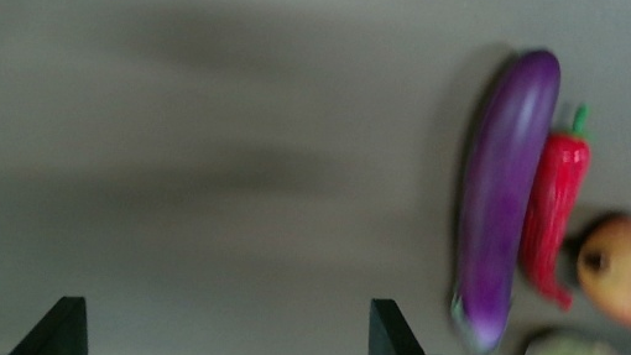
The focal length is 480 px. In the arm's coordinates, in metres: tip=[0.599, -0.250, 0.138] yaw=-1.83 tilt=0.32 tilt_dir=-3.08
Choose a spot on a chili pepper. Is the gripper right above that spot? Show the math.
Chili pepper: pixel (566, 158)
Where the gripper would land: (217, 140)
Offset right in the image ≈ 0.216 m
Offset up in the image ≈ -0.016 m
Image right, in the arm's axes = (cos(yaw), sin(yaw)) = (cos(-1.83), sin(-1.83)) = (-0.256, -0.967)
Image up, in the arm's axes = (-sin(yaw), cos(yaw)) = (0.967, -0.256)
Move = offset right × image right + offset up × image up = 0.216 × (-0.256, -0.967) + (-0.016) × (0.967, -0.256) = (-0.071, -0.205) m
Goal = tip + move = (0.599, -0.250) + (-0.071, -0.205) = (0.528, -0.455) m
Length of the move = √((-0.071)² + (-0.205)²) = 0.217 m
Lined up (within 0.02 m)? 0.217 ≥ 0.02, so no
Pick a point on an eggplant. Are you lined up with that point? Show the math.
Eggplant: pixel (510, 137)
Where the gripper would land: (217, 140)
Offset right in the image ≈ 0.170 m
Offset up in the image ≈ 0.006 m
Image right, in the arm's axes = (cos(yaw), sin(yaw)) = (cos(-1.83), sin(-1.83)) = (-0.256, -0.967)
Image up, in the arm's axes = (-sin(yaw), cos(yaw)) = (0.967, -0.256)
Move = offset right × image right + offset up × image up = 0.170 × (-0.256, -0.967) + 0.006 × (0.967, -0.256) = (-0.038, -0.166) m
Goal = tip + move = (0.599, -0.250) + (-0.038, -0.166) = (0.561, -0.416) m
Length of the move = √((-0.038)² + (-0.166)²) = 0.170 m
Lined up (within 0.02 m)? 0.170 ≥ 0.02, so no
